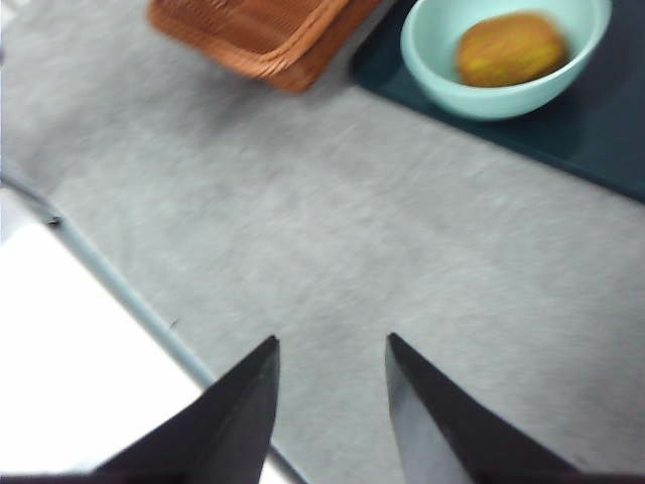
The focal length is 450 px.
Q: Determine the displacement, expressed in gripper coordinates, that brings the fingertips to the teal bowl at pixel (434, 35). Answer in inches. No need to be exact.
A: 3 inches right, 4 inches up, 10 inches forward
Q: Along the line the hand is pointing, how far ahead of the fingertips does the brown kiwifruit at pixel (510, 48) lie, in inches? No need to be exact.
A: 8 inches
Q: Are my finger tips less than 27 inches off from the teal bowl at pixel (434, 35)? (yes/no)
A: yes
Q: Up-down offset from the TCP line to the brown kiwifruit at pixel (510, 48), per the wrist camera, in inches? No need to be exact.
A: 3 inches up
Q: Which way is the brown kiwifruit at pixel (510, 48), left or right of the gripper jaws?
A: right
